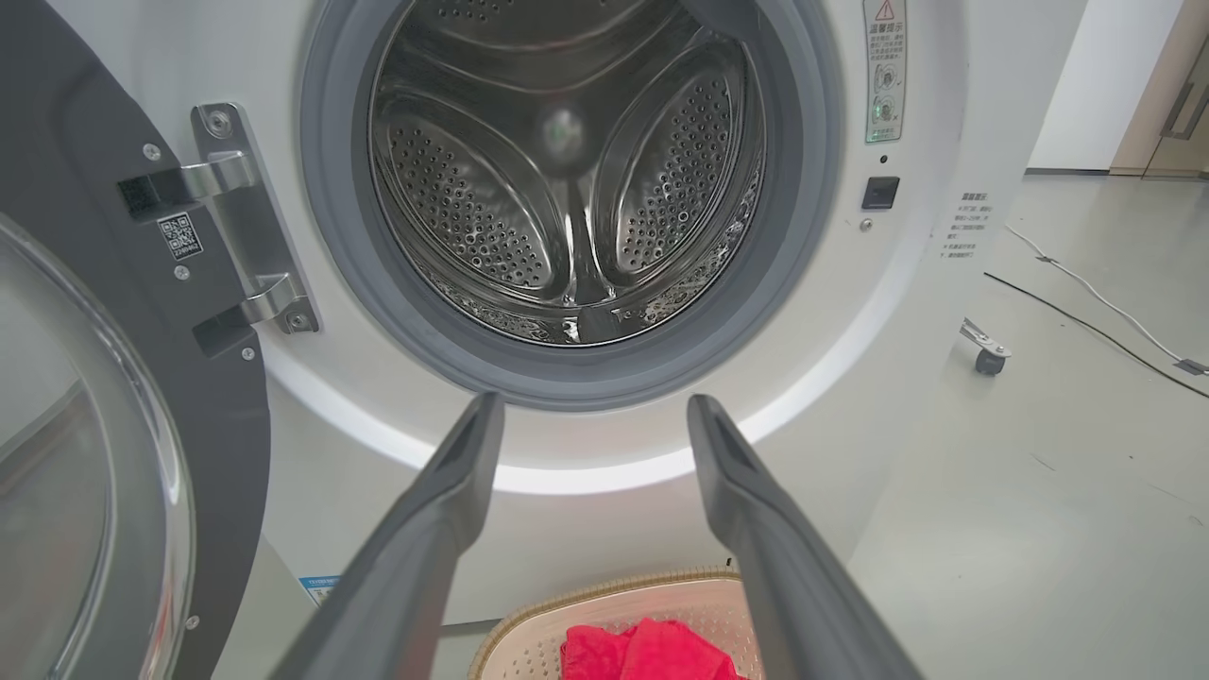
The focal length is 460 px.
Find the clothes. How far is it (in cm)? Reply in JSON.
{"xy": [647, 652], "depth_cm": 36.4}
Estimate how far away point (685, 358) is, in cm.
34.8
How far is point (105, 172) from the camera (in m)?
0.177
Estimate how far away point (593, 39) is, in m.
0.507
